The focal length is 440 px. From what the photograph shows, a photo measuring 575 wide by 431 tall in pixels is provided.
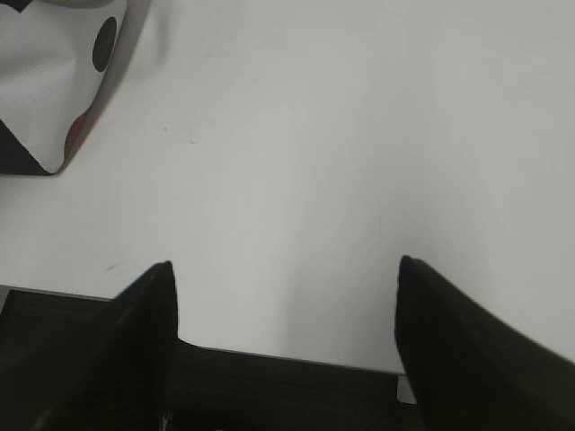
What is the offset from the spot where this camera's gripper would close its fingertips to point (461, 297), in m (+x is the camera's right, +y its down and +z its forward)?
(0.038, -0.004, -0.025)

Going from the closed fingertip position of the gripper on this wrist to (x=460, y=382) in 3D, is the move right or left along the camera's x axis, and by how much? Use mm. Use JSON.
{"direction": "right", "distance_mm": 33}

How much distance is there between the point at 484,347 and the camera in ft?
0.253

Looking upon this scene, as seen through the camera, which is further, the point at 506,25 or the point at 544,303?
the point at 506,25

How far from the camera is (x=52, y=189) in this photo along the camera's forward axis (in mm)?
375

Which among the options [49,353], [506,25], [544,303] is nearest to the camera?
[49,353]

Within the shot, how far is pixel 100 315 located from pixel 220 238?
0.848ft

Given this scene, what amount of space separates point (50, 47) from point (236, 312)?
242mm

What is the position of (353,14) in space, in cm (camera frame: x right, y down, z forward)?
(6.3, -18.2, 43.7)

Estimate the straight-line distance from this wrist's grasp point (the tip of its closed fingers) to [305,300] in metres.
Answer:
0.208

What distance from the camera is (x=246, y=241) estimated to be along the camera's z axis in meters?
0.345

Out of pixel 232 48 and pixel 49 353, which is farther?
pixel 232 48

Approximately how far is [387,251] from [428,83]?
0.537 ft

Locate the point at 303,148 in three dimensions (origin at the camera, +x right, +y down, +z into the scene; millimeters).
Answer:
(12, -43, 377)

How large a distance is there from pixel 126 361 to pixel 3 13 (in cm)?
30.5

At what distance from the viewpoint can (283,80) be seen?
0.410 metres

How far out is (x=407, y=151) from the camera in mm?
369

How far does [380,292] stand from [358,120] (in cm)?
15.1

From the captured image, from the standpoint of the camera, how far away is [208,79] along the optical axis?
1.362 feet

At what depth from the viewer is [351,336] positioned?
311 mm

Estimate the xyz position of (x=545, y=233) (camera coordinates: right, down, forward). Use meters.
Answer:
(0.191, 0.025, 0.331)

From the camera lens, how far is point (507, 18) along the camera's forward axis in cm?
42.1

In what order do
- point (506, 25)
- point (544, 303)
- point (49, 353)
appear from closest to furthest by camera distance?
point (49, 353)
point (544, 303)
point (506, 25)

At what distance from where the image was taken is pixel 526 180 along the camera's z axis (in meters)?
0.350

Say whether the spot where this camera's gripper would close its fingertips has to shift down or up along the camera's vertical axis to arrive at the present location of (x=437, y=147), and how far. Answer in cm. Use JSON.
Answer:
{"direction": "up", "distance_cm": 6.8}
